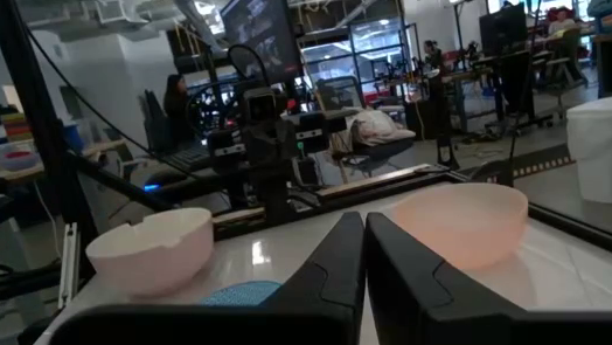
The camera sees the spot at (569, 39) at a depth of 369.2 cm.
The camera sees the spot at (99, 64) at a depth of 452.1 cm.
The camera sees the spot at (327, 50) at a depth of 501.6 cm.
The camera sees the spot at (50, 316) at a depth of 58.7 cm.
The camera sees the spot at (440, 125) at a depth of 346.7 cm.
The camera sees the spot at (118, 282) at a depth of 54.0 cm.
